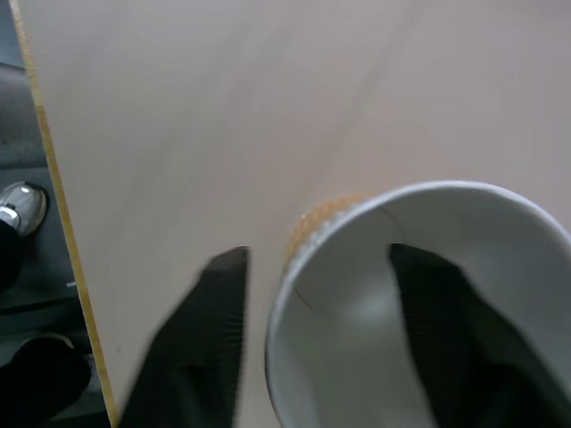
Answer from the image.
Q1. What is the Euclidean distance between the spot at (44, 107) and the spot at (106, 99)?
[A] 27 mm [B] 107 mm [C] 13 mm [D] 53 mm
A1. [A] 27 mm

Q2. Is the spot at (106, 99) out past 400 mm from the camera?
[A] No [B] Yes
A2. [A] No

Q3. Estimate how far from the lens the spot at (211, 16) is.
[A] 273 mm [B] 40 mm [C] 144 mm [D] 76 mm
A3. [C] 144 mm

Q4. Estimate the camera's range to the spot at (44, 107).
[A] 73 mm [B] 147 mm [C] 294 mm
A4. [B] 147 mm

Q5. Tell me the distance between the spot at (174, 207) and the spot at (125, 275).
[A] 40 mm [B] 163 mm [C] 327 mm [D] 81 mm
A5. [A] 40 mm

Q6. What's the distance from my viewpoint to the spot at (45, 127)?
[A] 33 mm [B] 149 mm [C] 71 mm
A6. [B] 149 mm

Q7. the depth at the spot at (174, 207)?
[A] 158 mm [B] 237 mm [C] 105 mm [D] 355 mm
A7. [A] 158 mm

